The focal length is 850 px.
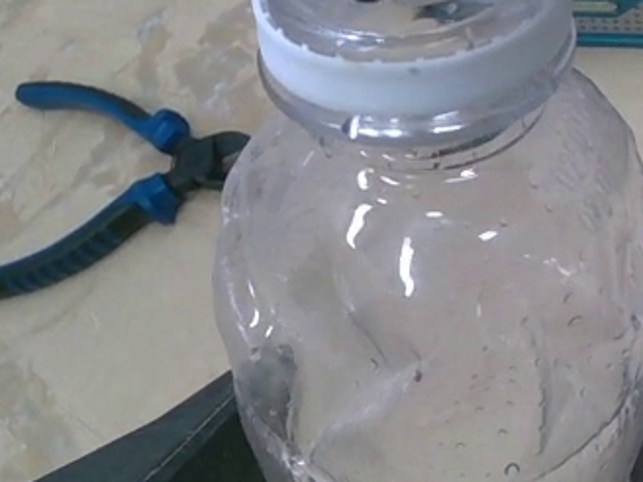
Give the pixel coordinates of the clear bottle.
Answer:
[438,289]

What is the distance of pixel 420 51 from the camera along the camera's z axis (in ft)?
0.238

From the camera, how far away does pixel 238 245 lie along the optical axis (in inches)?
3.87

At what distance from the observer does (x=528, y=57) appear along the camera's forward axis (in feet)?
0.243

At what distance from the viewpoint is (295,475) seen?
103 mm

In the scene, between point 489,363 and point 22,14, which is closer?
point 489,363

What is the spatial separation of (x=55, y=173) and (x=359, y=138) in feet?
1.364

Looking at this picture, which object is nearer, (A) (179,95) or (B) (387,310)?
(B) (387,310)

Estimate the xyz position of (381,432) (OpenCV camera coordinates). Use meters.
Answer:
(0.007, 0.021, 0.093)

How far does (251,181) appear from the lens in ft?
0.319

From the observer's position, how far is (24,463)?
1.342ft

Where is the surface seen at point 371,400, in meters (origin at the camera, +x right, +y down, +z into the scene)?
(0.006, 0.017, 0.092)

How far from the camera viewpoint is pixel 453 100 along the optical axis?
0.075 m

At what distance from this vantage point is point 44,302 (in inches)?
17.36

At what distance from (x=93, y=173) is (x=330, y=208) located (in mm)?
394

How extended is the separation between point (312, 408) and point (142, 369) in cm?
32.1

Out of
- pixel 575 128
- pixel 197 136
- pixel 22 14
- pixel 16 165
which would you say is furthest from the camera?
pixel 22 14

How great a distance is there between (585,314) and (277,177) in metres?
0.036
